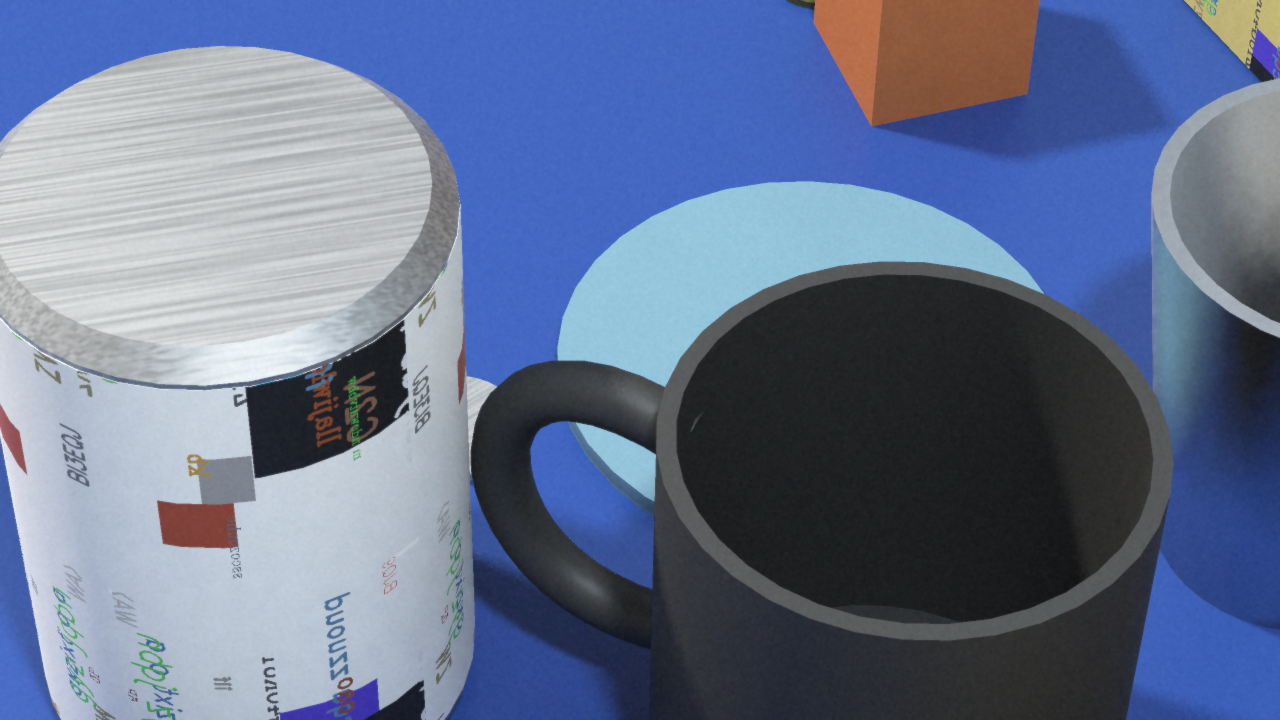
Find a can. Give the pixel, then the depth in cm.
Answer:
(237,393), 46.2 cm

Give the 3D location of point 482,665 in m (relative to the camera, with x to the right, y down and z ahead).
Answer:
(-0.027, 0.053, 0.560)

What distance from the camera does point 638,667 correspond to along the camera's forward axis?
56.1 centimetres

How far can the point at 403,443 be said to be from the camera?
1.603 feet

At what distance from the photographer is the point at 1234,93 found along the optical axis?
54.9 centimetres

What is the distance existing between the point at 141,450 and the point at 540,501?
0.088m

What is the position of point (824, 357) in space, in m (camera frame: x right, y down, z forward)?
(0.030, 0.000, 0.519)

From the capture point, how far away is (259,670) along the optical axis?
19.94 inches

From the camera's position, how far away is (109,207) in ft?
1.573

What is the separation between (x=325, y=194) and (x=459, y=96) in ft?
0.609

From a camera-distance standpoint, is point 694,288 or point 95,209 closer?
point 95,209

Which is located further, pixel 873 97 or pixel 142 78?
pixel 873 97

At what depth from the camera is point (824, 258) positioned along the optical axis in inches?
24.69

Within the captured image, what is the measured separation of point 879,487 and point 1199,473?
55 millimetres

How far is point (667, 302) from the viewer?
2.028 feet

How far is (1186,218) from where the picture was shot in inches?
21.67

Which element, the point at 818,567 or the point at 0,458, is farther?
the point at 0,458

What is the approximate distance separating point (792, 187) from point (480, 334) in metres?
0.072
